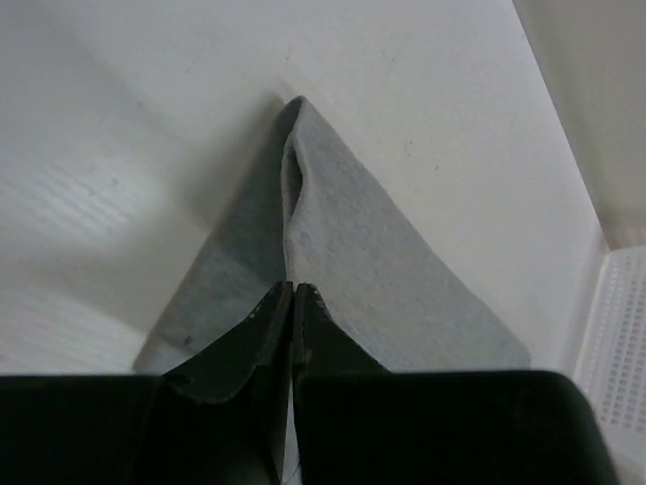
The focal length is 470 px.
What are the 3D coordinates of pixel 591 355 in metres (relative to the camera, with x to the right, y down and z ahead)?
(0.377, 0.159, 0.664)

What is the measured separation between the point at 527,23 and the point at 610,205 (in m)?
0.359

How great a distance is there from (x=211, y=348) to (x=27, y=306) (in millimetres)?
124

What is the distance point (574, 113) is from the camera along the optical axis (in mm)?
568

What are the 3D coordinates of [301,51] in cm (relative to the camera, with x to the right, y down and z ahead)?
(-1.2, -10.7, 26.0)

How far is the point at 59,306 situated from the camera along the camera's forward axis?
0.182 meters

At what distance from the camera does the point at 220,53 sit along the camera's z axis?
0.733 feet

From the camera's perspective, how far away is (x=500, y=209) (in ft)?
1.479

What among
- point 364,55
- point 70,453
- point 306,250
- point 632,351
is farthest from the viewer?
point 632,351

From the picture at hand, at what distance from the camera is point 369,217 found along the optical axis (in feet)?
0.981

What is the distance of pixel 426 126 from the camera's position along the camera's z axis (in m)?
0.352

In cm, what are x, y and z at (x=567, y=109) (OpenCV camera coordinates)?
(28.8, -15.6, 55.6)

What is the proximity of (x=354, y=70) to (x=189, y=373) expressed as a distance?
255 millimetres

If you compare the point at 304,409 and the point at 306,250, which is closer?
the point at 304,409

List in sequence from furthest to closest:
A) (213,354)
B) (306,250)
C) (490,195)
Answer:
(490,195), (306,250), (213,354)

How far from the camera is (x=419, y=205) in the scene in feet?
1.161

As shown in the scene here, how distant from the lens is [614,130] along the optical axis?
574 mm

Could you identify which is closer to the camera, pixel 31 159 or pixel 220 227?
pixel 31 159

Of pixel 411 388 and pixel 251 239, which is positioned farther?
pixel 251 239

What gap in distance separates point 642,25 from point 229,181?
17.45 inches

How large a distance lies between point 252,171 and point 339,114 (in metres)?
0.074

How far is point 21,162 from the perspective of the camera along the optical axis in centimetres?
16.9

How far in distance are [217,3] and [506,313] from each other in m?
0.401
